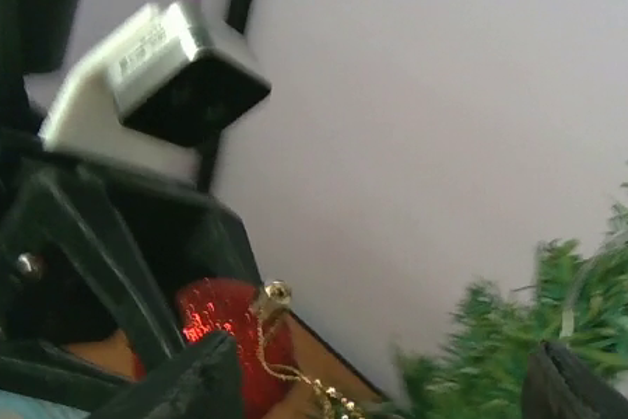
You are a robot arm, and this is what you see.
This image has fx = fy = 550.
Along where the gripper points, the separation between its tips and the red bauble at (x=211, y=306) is 5 centimeters.
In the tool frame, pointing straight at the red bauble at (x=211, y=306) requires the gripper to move down.
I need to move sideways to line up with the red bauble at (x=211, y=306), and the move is 5 centimeters left.
